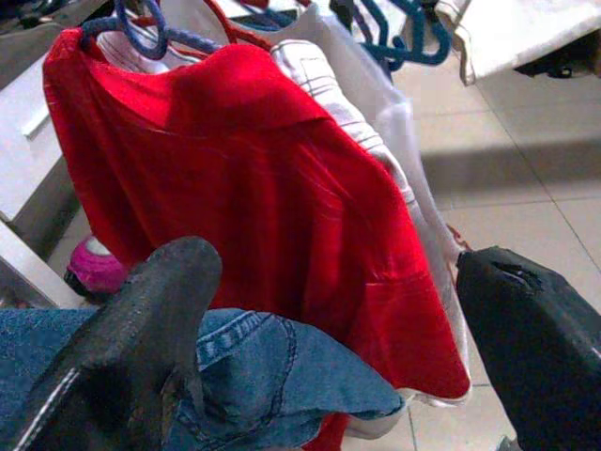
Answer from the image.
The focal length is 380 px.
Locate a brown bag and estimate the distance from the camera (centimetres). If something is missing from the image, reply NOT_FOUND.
NOT_FOUND
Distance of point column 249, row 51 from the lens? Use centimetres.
Estimated at 20.8 centimeters.
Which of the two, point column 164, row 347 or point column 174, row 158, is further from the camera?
The farther one is point column 174, row 158.
